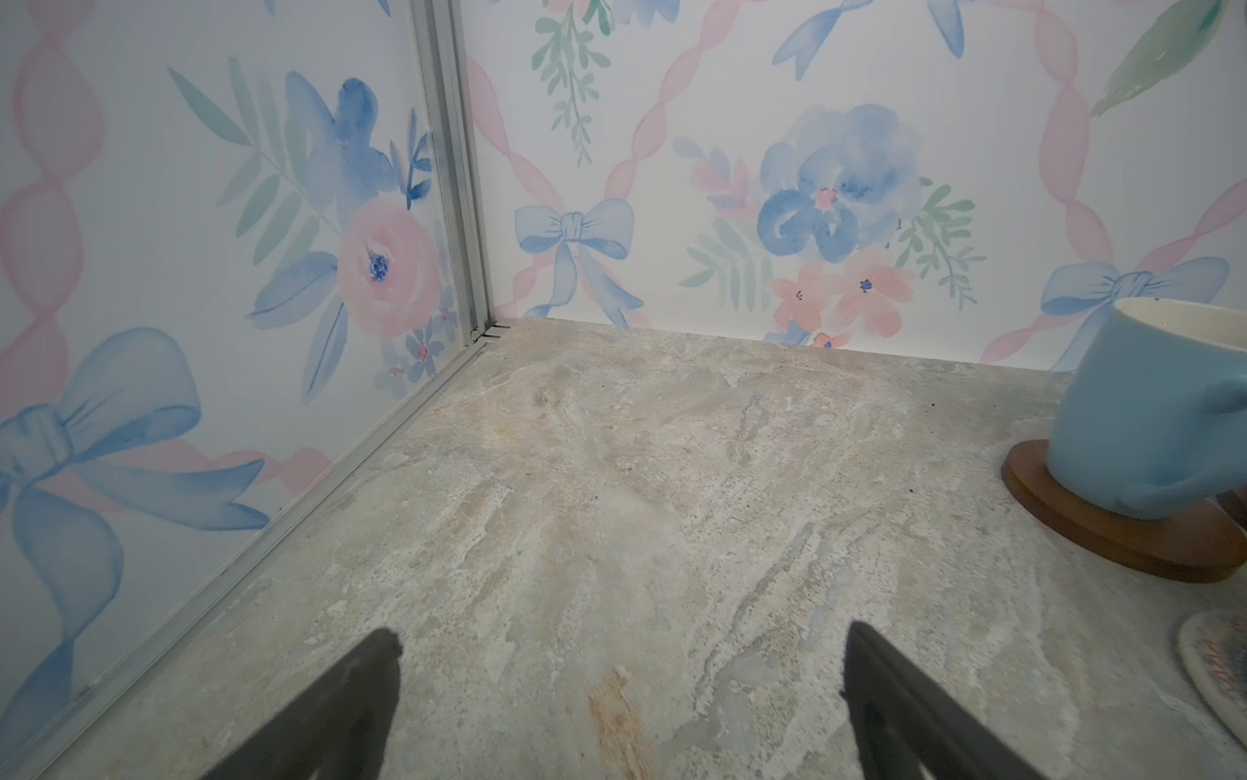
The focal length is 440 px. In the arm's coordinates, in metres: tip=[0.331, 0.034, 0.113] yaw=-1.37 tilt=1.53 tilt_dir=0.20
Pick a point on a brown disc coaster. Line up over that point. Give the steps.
Brown disc coaster: pixel (1112, 541)
Going straight down, the gripper lands: below the image
Error right in the image ≈ 0.288 m
Error up in the image ≈ 0.120 m
Image right, in the arm's axes = (cos(yaw), sin(yaw)) = (cos(-1.37), sin(-1.37)) = (0.199, -0.980)
Image up, in the arm's axes = (-sin(yaw), cos(yaw)) = (0.980, 0.199)
Move = error right × image right + error up × image up = 0.288 × (0.199, -0.980) + 0.120 × (0.980, 0.199) = (0.175, -0.258) m
Target = tip + move = (0.331, 0.034) + (0.175, -0.258) = (0.506, -0.224) m
Length of the move = √(0.175² + (-0.258)²) = 0.312 m
Lined up before moving (within 0.02 m)? 0.312 ≥ 0.02, so no
